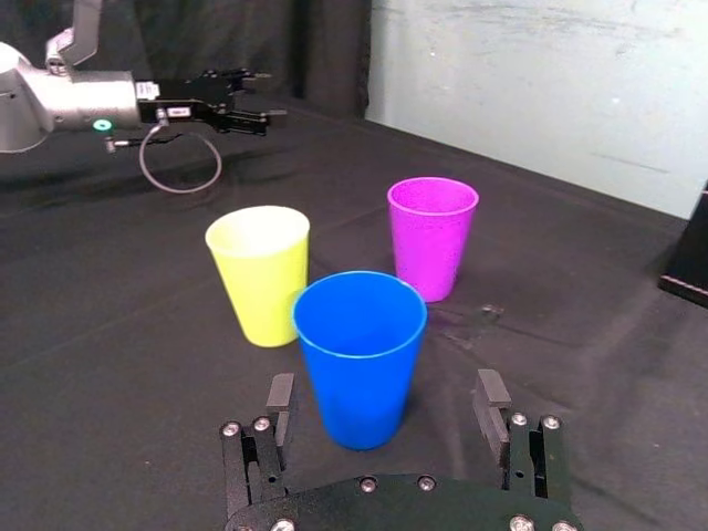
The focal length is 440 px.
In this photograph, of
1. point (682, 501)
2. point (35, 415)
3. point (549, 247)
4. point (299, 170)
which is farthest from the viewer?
point (299, 170)

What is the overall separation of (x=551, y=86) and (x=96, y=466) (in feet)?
2.738

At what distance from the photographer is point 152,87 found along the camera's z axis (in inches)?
17.61

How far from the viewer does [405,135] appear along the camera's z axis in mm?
687

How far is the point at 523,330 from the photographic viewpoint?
0.315 metres

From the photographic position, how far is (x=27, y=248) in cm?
41.7

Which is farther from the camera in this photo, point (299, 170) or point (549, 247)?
point (299, 170)

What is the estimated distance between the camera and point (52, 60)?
38.5 centimetres

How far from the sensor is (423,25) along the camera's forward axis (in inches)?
36.53

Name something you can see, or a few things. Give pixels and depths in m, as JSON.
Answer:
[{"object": "blue cup", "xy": [360, 342], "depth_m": 0.258}, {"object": "purple cup", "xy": [433, 236], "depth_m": 0.300}, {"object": "yellow-green cup", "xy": [261, 271], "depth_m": 0.255}]

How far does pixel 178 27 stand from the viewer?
2.608 ft

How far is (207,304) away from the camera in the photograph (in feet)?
1.125

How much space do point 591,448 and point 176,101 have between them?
1.524 feet

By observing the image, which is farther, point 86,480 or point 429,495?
point 86,480

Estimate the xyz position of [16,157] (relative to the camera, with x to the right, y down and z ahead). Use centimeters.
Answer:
(-49.8, -16.7, 62.8)

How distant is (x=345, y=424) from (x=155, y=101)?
385mm

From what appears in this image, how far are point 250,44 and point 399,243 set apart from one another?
759 mm

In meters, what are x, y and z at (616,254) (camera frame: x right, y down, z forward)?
(0.235, -0.016, 0.394)
